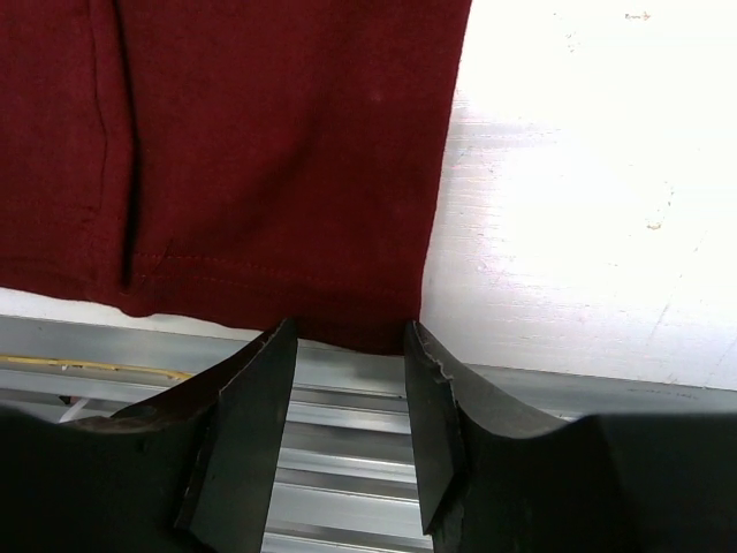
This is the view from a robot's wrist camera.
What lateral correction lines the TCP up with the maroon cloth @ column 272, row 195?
My estimate is 24 millimetres left.

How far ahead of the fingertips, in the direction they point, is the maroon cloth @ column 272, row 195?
Roughly 27 millimetres.

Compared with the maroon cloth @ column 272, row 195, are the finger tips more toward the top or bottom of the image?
The finger tips are closer to the bottom edge than the maroon cloth @ column 272, row 195.

